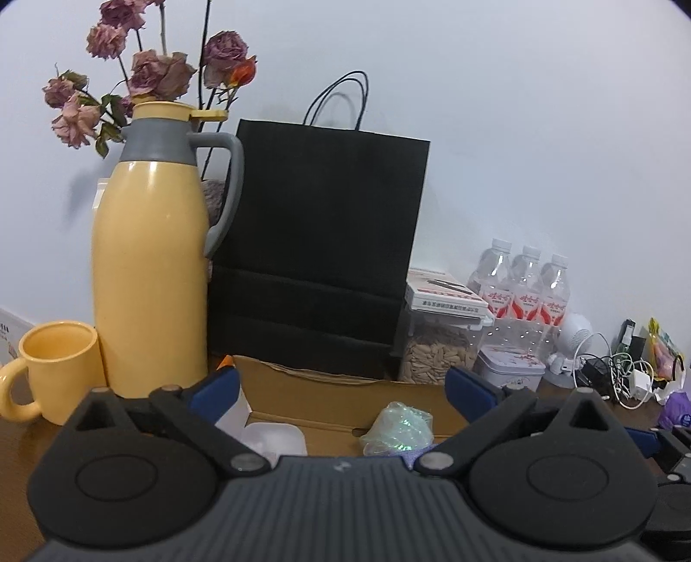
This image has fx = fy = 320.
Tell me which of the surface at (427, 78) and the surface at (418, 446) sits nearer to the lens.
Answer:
surface at (418, 446)
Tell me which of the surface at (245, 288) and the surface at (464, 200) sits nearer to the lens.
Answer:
surface at (245, 288)
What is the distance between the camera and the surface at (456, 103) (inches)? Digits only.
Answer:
17.7
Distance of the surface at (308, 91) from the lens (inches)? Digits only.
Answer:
17.8
